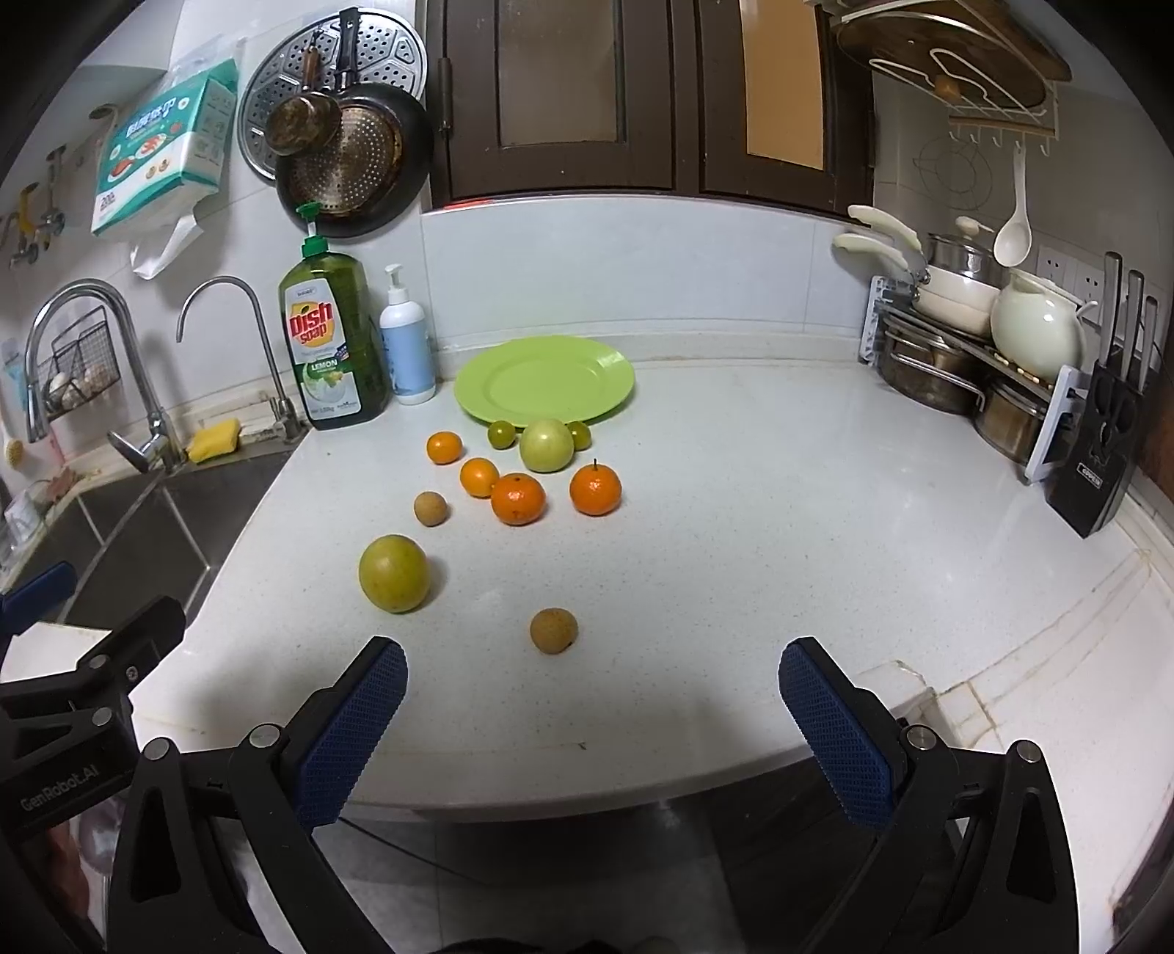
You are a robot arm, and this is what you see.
**In the frame, which way do you look from the pot rack seen at (962, 352) to find the large yellow-green fruit seen at (394, 573): down or up?**
down

**Moving the pot rack seen at (962, 352) horizontally to reach the pale green apple: right or left?**
left

**If the green plate seen at (545, 380) were picked up and set down at the pot rack seen at (962, 352), which way would it have moved across the image: left or right?**
right

